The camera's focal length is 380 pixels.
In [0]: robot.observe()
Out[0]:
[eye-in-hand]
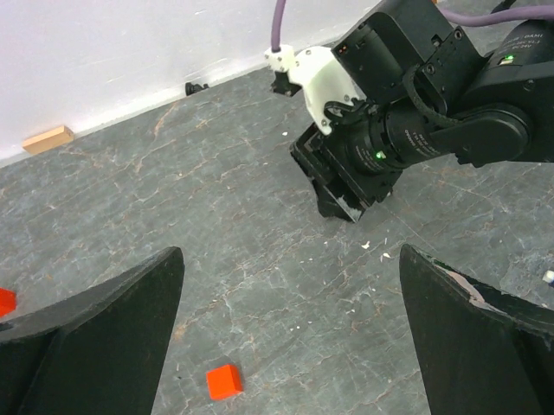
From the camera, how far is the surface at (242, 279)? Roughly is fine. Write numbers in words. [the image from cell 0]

forty-four centimetres

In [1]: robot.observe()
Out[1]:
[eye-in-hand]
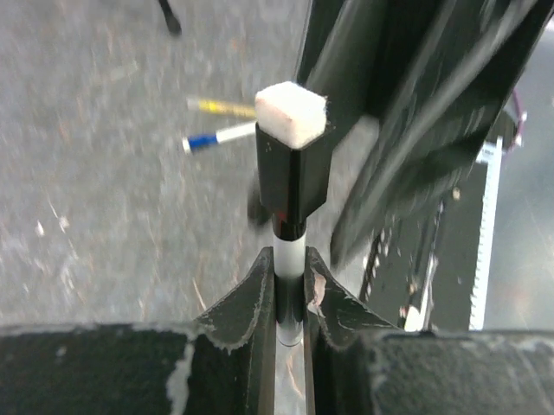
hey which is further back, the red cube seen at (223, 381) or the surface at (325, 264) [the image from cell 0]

the surface at (325, 264)

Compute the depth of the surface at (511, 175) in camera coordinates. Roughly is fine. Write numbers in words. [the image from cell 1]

forty-seven centimetres

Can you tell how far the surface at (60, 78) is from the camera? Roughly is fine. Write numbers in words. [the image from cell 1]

fifty-one centimetres

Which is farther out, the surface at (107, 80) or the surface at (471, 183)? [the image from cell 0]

the surface at (107, 80)

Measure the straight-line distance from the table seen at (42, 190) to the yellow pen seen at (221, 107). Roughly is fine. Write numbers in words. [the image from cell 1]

twenty-three centimetres

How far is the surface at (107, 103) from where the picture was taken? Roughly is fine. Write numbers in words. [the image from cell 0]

sixty-two centimetres

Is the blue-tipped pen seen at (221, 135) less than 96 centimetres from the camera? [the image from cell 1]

yep

